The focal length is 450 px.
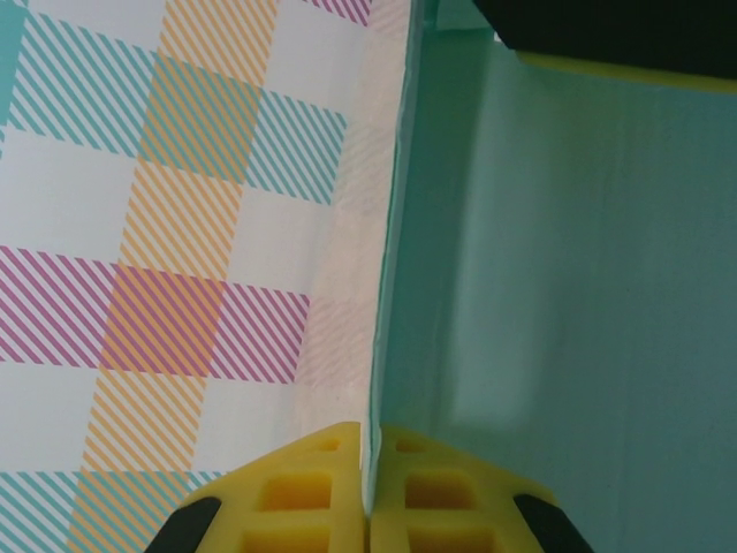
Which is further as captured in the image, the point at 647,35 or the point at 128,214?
the point at 128,214

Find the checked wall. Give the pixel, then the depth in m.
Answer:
[174,230], 0.384 m

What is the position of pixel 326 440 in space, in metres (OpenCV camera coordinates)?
(-0.006, 0.030, 0.082)

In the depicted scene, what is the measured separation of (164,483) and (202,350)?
12.3 cm

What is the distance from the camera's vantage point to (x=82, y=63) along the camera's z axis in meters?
0.347

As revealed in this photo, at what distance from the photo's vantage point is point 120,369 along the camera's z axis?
378 millimetres

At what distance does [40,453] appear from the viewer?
36.1 centimetres

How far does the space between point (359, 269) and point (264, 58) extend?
0.709 feet

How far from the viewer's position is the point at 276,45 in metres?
0.402

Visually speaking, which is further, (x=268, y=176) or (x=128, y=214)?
(x=268, y=176)

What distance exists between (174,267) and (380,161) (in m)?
0.198

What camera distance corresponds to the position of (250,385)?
0.421m

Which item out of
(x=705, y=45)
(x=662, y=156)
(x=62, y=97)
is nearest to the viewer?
(x=705, y=45)

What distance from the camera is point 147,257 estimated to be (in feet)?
1.240

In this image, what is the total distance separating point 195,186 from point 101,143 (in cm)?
7.6

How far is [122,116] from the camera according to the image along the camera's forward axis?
361 mm

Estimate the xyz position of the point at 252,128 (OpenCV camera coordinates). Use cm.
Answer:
(-9.7, -13.3, 40.1)

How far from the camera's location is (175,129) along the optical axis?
37.7cm
